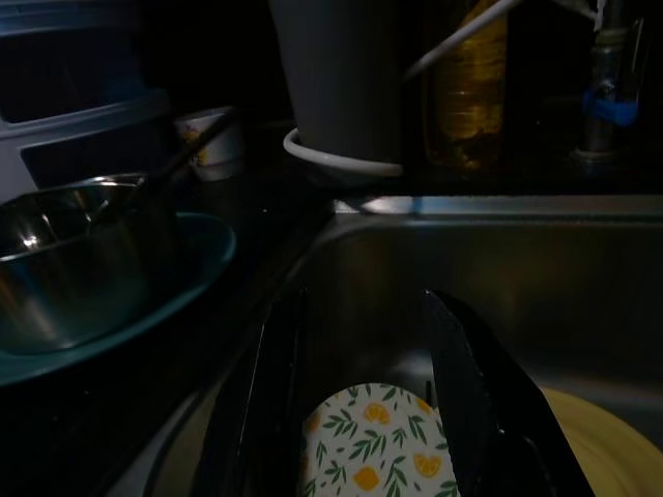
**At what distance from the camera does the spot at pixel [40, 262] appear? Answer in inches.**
8.3 inches.

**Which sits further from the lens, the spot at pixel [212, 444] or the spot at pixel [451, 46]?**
The spot at pixel [451, 46].

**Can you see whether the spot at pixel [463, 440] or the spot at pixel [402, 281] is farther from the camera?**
The spot at pixel [402, 281].

